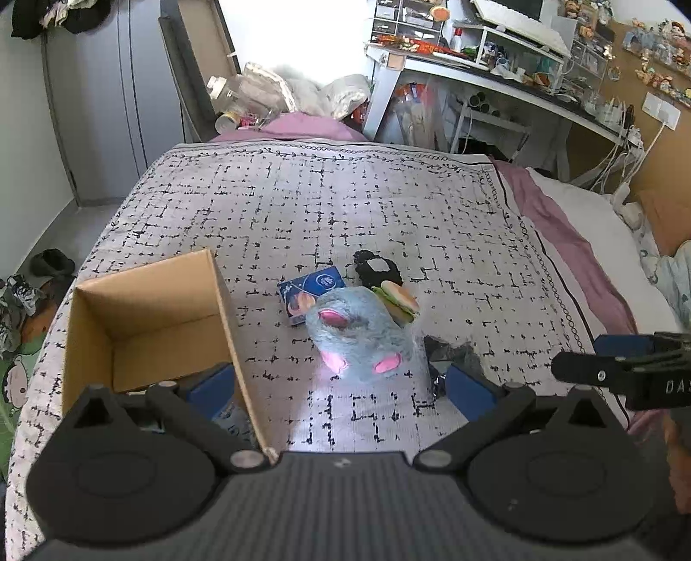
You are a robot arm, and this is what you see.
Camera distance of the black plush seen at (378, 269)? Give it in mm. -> About 378 millimeters
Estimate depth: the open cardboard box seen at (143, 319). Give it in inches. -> About 11.8 inches
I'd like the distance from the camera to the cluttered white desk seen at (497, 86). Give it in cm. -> About 61.9 centimeters
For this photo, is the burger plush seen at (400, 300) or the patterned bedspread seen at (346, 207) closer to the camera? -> The burger plush
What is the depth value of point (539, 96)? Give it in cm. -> About 65.1 centimeters
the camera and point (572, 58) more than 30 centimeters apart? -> Yes
